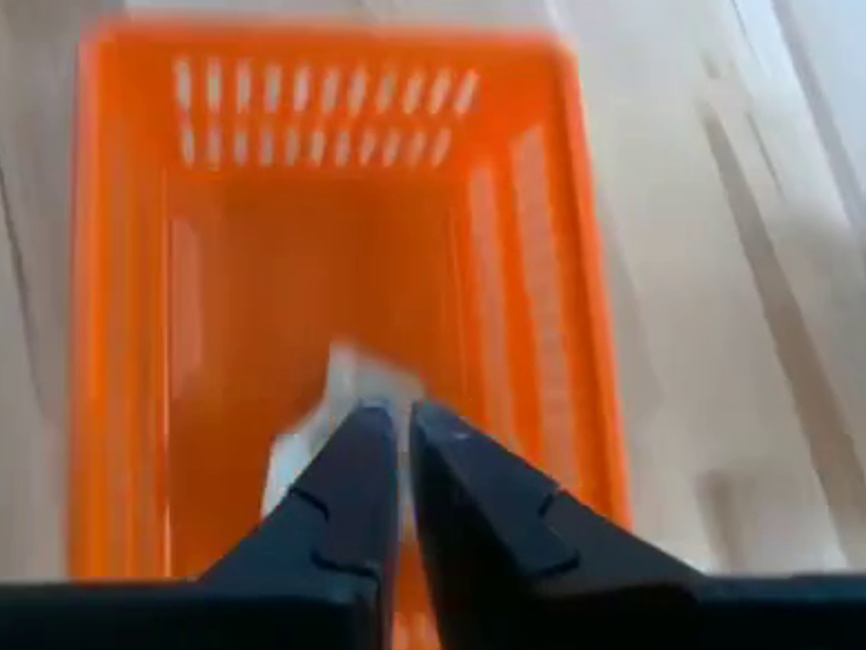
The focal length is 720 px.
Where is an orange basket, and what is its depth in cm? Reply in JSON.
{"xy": [337, 181], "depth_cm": 21.4}
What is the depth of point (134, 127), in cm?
17.9
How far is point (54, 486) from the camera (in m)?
0.186
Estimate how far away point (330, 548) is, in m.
0.063
